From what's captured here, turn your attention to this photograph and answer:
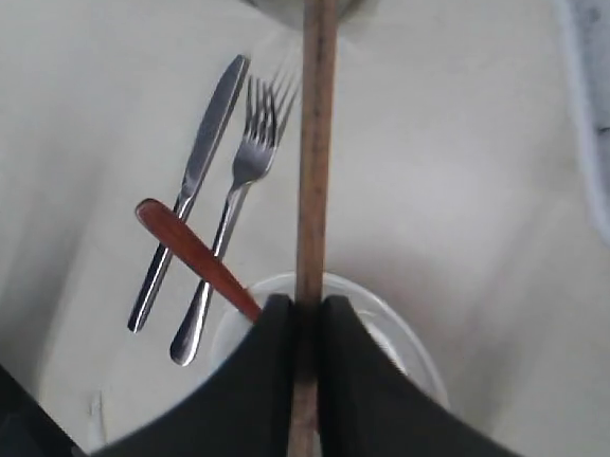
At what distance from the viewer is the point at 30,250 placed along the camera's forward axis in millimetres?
432

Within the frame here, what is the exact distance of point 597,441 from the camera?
253 millimetres

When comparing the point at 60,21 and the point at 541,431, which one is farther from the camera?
the point at 60,21

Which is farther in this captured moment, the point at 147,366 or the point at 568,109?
the point at 147,366

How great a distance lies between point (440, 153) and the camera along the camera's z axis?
27.5 centimetres

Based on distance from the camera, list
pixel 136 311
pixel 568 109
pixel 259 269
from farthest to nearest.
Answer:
pixel 136 311 → pixel 259 269 → pixel 568 109

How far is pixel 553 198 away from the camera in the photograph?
253 millimetres

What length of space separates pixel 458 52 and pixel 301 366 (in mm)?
211

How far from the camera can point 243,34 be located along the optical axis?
324 mm

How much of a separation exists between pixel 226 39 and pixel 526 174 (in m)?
0.199

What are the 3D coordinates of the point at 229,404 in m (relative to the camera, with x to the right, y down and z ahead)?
(-0.010, 0.024, 0.072)

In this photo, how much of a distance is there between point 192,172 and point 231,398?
287 millimetres

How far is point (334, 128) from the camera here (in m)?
0.302

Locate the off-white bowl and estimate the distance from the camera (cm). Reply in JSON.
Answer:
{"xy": [406, 334], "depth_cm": 27.3}

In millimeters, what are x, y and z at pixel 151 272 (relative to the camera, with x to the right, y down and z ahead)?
(-108, 31, 369)

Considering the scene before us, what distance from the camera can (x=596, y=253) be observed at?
0.247m

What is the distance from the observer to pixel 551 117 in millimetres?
251

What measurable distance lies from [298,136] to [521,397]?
7.21 inches
